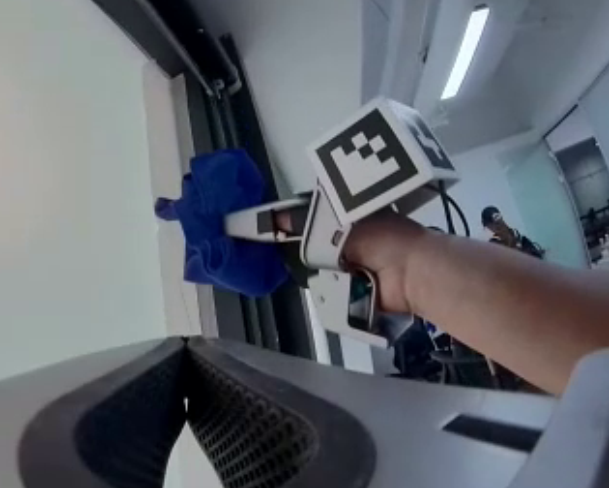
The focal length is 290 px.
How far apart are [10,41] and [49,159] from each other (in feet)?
0.342

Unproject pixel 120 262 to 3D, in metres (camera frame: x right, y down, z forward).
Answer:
(-0.155, 0.021, 0.220)

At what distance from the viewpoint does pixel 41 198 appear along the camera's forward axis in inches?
5.69

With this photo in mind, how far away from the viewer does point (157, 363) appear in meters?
0.082

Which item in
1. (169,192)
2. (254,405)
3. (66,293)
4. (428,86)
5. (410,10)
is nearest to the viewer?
(254,405)

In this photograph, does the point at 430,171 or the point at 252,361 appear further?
the point at 430,171

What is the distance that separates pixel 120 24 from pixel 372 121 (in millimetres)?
327

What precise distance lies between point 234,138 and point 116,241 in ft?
0.764

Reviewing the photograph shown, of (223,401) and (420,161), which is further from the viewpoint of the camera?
(420,161)

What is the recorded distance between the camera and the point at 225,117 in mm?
380

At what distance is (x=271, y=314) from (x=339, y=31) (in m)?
0.538

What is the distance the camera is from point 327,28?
0.501 meters

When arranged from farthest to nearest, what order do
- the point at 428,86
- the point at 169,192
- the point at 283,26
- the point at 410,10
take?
the point at 428,86 > the point at 410,10 > the point at 283,26 > the point at 169,192

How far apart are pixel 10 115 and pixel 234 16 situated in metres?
0.432

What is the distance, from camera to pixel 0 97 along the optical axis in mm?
107

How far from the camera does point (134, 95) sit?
0.272 meters

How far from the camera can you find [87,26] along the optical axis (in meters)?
0.196

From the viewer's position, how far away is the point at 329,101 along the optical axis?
2.474 feet

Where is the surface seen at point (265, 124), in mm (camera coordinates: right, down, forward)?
(-93, -331, 780)

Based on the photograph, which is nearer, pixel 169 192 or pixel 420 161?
pixel 420 161

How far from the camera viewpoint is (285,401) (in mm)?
74

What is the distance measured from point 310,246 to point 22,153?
21.8cm

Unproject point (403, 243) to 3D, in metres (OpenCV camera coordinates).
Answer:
(0.067, 0.000, 0.212)
